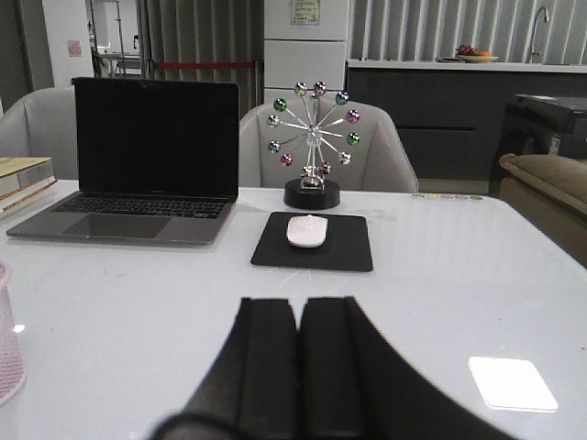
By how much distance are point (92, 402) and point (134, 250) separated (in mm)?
289

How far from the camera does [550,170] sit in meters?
1.42

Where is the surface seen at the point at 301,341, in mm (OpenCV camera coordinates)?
(2, 30, 102)

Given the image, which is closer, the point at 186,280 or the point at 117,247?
the point at 186,280

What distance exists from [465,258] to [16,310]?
55.6 cm

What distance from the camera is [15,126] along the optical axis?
1159 millimetres

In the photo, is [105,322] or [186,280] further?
[186,280]

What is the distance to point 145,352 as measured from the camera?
0.42 meters

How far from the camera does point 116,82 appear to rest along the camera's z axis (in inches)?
31.62

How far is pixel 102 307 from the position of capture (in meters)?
0.49

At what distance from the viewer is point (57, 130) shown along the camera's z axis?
1.21m

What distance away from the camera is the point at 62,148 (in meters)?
1.21

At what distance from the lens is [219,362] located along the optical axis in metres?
0.09

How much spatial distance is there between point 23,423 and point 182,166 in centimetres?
54.2

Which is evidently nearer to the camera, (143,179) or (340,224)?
(340,224)

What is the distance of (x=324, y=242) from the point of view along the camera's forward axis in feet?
2.18

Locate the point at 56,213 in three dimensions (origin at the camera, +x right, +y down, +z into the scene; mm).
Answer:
(-378, 6, 735)

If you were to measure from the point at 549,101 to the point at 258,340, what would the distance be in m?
2.10

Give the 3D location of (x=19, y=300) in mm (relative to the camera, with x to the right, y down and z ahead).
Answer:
(-301, 101, 506)

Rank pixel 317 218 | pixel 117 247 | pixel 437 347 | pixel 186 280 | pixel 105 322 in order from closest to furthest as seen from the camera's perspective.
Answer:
pixel 437 347, pixel 105 322, pixel 186 280, pixel 117 247, pixel 317 218

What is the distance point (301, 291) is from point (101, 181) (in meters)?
0.50

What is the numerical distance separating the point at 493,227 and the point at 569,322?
271 mm

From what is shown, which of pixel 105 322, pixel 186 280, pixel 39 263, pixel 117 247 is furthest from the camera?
pixel 117 247
